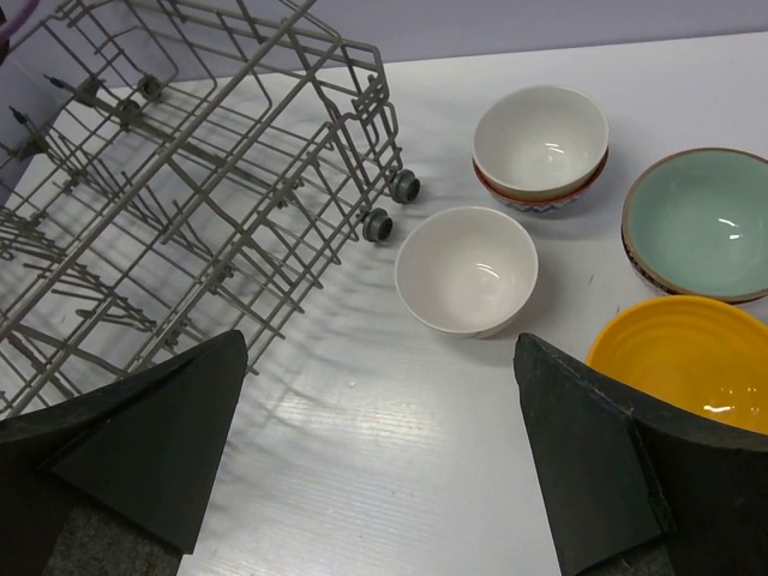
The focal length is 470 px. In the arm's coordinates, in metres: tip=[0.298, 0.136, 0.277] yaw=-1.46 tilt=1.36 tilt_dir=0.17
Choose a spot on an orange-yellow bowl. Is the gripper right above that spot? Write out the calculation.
Orange-yellow bowl: at (689, 351)
Spot straight below the gripper: (480, 453)
Gap right in the picture ≈ 0.154 m
Gap up in the picture ≈ 0.054 m
Picture right, in the arm's axes = (cos(yaw), sin(yaw)) = (cos(-1.46), sin(-1.46)) = (0.111, -0.994)
Picture up, in the arm's axes = (-sin(yaw), cos(yaw)) = (0.994, 0.111)
Move = gap right * picture right + gap up * picture up = 0.154 * (0.111, -0.994) + 0.054 * (0.994, 0.111) = (0.071, -0.147) m
Target = tip + move = (0.298, 0.136) + (0.071, -0.147) = (0.369, -0.011) m
Distance to move = sqrt(0.071^2 + (-0.147)^2) = 0.163 m
Lined up (within 0.02 m)? 0.163 >= 0.02, so no
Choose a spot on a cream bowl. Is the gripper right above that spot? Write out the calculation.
Cream bowl: at (540, 143)
Spot straight below the gripper: (480, 453)
Gap right in the picture ≈ 0.085 m
Gap up in the picture ≈ 0.274 m
Picture right, in the arm's axes = (cos(yaw), sin(yaw)) = (cos(-1.46), sin(-1.46)) = (0.111, -0.994)
Picture up, in the arm's axes = (-sin(yaw), cos(yaw)) = (0.994, 0.111)
Move = gap right * picture right + gap up * picture up = 0.085 * (0.111, -0.994) + 0.274 * (0.994, 0.111) = (0.282, -0.054) m
Target = tip + move = (0.298, 0.136) + (0.282, -0.054) = (0.580, 0.082) m
Distance to move = sqrt(0.282^2 + (-0.054)^2) = 0.287 m
Lined up (within 0.02 m)? 0.287 >= 0.02, so no
